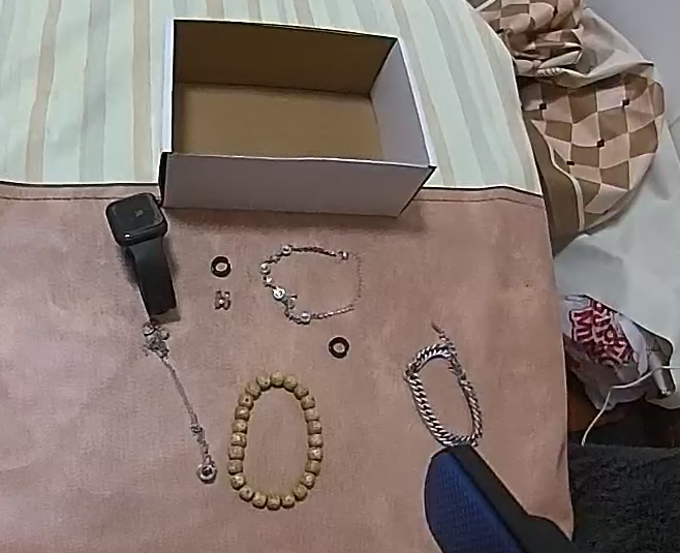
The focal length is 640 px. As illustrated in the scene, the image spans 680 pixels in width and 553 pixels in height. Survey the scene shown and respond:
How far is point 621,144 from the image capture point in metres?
0.912

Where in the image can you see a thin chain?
(183,395)

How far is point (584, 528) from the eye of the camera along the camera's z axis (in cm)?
43.2

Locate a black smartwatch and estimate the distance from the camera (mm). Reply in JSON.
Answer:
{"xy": [144, 250], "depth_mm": 373}

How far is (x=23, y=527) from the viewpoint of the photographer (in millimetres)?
326

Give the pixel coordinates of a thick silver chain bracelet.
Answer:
[443, 400]

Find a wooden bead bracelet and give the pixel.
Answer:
(278, 441)

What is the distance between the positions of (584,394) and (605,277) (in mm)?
216

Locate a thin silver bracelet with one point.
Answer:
[312,283]

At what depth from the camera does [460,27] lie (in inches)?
23.46

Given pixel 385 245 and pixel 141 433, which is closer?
pixel 141 433

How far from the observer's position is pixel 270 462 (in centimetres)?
39.0

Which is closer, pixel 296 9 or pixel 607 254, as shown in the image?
pixel 296 9

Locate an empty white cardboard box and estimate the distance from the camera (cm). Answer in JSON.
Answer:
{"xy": [297, 173], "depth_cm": 41.6}

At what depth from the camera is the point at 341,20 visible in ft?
1.845

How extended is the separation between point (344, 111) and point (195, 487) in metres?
0.318

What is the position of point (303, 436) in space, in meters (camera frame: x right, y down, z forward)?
(-0.021, 0.103, 0.403)

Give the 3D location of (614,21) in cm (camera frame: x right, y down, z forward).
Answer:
(55.7, -46.6, 107.2)

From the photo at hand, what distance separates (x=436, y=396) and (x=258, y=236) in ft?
0.560

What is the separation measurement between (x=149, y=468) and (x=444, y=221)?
29.0 cm

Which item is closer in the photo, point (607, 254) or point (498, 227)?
point (498, 227)

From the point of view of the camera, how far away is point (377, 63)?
0.498m

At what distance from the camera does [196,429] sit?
38.3 centimetres
